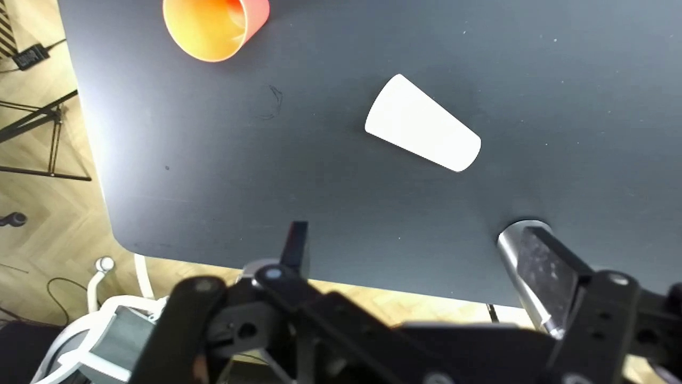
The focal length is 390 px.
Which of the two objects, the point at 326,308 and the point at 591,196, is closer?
the point at 326,308

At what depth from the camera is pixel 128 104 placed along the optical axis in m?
0.630

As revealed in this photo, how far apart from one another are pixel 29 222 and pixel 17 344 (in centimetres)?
72.9

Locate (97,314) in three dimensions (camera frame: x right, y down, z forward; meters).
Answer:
(-0.830, 0.408, 1.320)

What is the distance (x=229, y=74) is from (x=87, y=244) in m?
1.657

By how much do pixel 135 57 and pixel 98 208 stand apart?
138.5 centimetres

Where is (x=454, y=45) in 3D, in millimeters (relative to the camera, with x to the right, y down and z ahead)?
(154, -206, 542)

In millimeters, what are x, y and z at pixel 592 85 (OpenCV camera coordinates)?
(351, -153, 551)

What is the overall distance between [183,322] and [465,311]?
1795 mm

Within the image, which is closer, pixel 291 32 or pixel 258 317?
pixel 258 317

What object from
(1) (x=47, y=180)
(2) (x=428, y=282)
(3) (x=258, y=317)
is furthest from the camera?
(1) (x=47, y=180)

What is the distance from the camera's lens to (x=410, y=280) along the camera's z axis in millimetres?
755

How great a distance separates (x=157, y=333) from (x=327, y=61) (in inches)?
20.81

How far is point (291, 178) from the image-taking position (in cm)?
66.9

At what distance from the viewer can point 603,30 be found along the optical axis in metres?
0.517

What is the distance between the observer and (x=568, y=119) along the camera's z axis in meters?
0.576

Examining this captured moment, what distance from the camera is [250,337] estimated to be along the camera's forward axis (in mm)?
116

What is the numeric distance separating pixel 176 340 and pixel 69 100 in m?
1.747

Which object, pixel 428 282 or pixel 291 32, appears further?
pixel 428 282

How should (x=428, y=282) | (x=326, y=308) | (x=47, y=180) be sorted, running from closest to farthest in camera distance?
(x=326, y=308)
(x=428, y=282)
(x=47, y=180)

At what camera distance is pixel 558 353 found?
0.077 meters

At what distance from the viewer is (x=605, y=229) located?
2.169ft

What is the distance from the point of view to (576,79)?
0.549 metres
